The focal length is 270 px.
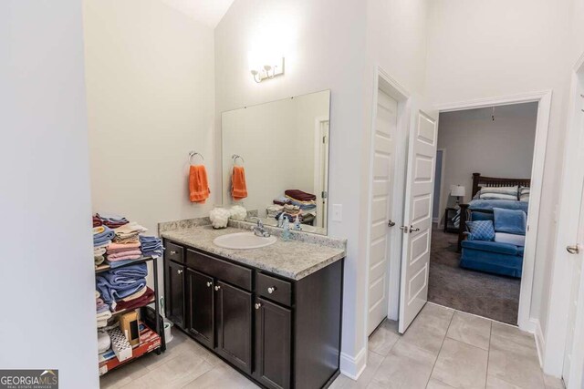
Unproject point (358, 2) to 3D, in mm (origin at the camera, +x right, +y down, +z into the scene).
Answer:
(423, -1232, 1718)

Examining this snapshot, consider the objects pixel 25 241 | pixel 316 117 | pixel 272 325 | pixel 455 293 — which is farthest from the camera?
pixel 455 293

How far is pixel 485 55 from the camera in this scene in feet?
8.57

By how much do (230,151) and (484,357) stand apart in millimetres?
2776

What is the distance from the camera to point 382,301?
2.59 metres

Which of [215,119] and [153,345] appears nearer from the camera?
[153,345]

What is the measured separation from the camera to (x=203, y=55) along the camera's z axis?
258 centimetres

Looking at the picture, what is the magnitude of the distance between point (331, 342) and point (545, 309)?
1828 millimetres

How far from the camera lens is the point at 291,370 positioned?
153 cm

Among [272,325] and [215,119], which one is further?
[215,119]

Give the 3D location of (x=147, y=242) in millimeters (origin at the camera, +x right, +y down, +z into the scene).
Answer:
(-982, 328, 1822)

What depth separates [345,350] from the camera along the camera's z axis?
6.25ft

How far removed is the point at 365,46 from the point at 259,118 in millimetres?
1071

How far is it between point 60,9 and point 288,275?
1.37 m

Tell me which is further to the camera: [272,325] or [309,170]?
[309,170]

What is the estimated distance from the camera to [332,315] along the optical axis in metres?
1.82

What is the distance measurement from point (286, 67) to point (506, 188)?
19.1ft

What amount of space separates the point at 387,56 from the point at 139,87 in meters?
1.95

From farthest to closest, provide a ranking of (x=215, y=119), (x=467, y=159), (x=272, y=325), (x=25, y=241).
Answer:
(x=467, y=159) > (x=215, y=119) > (x=272, y=325) > (x=25, y=241)

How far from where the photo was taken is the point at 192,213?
102 inches

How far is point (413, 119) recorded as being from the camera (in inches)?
88.2

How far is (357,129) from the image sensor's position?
177 centimetres

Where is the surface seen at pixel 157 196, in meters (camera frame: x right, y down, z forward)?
(-1.17, 0.02, 2.32)
